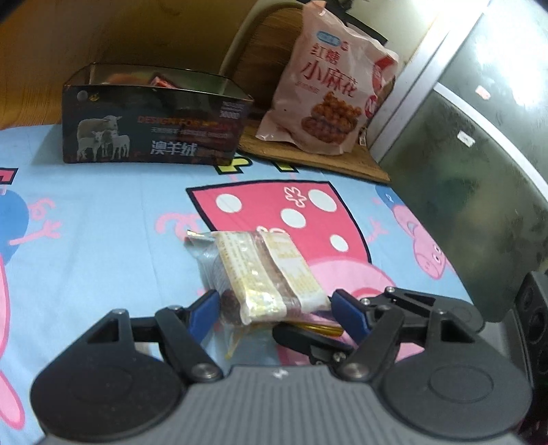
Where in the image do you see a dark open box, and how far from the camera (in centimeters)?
(154, 127), 21.3 centimeters

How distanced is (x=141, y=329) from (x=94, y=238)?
0.119 metres

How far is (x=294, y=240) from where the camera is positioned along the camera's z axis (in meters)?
0.247

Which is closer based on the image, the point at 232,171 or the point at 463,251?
the point at 232,171

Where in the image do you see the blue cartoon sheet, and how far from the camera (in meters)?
(103, 212), 0.174 meters

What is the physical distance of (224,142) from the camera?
0.872 feet

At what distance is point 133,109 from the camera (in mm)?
189

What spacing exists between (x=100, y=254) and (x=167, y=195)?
8.8 centimetres

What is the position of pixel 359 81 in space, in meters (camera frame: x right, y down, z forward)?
(0.125, -0.243, 0.337)

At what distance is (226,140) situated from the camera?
0.267 m

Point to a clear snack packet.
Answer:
(267, 274)

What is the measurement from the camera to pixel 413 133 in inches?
19.81

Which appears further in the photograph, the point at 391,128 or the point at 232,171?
the point at 391,128

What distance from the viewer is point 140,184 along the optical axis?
8.38 inches

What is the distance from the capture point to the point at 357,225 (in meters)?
0.317

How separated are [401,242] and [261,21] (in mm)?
392

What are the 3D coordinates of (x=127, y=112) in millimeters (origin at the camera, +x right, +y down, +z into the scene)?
(-144, -114, 188)

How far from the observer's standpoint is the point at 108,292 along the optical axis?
138 mm

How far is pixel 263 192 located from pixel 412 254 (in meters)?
0.230

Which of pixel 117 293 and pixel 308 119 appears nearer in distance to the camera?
pixel 117 293
